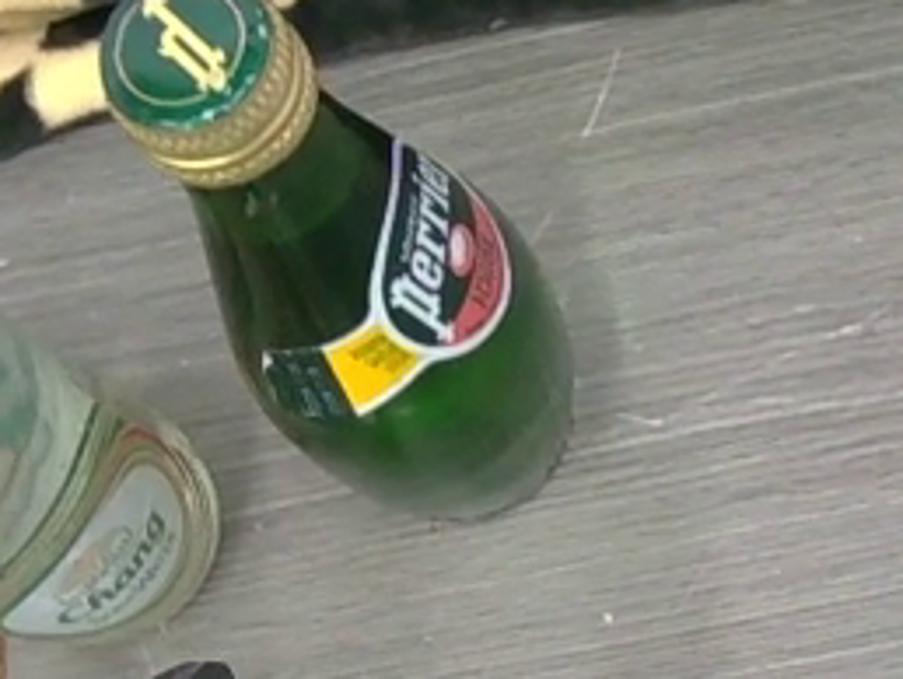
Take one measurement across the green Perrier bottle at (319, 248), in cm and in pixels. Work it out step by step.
Physical span ≈ 4.9 cm
Edges: (218, 300), (458, 179)
Apparent span = √((458 − 218)² + (300 − 179)²) = 269 px
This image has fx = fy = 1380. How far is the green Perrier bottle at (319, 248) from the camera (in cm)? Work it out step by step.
Depth = focal length × physical span ÷ apparent span = 1380 × 4.9 ÷ 269 = 25.1 cm
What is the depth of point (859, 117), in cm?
37.6
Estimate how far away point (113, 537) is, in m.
0.301
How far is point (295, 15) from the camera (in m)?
0.385
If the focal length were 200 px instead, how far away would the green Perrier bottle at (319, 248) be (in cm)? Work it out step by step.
Depth = focal length × physical span ÷ apparent span = 200 × 4.9 ÷ 269 = 3.6 cm
